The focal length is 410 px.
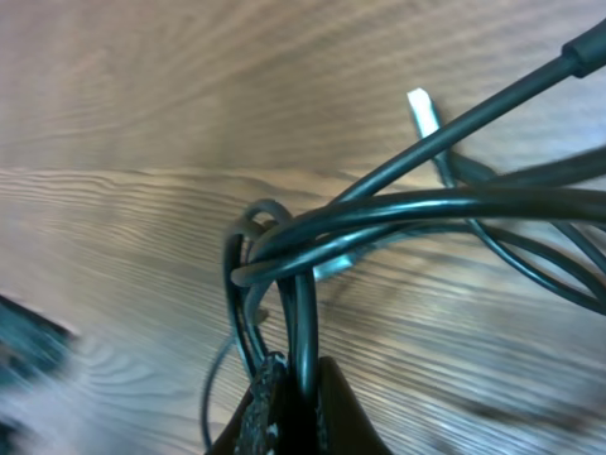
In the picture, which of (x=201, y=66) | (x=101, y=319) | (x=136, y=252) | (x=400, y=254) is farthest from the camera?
(x=101, y=319)

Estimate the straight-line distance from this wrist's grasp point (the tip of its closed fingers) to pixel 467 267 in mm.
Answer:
115

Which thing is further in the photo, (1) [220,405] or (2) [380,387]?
(1) [220,405]

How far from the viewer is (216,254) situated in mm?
290

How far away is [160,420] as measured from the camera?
32.6 cm

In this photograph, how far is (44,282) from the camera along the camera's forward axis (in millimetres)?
476

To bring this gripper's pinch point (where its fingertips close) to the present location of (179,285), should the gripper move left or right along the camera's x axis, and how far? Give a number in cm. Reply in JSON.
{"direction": "left", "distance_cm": 9.6}

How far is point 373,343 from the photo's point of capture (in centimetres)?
21.1

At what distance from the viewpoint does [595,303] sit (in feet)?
0.500

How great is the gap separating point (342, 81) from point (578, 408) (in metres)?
0.189

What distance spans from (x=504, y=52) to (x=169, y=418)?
32.8 cm

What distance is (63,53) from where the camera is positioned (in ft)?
1.547

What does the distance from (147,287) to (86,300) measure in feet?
0.359

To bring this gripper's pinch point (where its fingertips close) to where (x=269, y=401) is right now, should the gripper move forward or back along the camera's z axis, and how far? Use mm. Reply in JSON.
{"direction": "back", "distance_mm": 26}

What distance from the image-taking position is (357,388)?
0.216m

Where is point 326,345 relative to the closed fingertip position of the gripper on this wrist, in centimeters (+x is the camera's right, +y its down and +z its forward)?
(1.1, 3.2, 13.5)

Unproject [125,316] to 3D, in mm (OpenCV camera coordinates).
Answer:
(-156, 78, 363)

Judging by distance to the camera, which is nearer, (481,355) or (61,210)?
(481,355)

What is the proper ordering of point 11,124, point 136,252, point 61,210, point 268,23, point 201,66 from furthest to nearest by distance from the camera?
point 11,124 → point 61,210 → point 136,252 → point 201,66 → point 268,23

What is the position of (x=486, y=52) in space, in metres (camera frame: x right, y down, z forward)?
(0.082, -0.078, 0.180)

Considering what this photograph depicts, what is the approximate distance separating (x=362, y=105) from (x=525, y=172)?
0.296 ft

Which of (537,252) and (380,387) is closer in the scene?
(537,252)

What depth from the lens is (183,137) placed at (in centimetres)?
31.9

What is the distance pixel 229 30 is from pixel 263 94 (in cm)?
6.4

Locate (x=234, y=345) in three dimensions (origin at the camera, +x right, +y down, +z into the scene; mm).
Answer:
(-46, 79, 276)

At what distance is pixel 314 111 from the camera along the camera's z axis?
0.788 ft

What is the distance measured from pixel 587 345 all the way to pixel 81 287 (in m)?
0.427
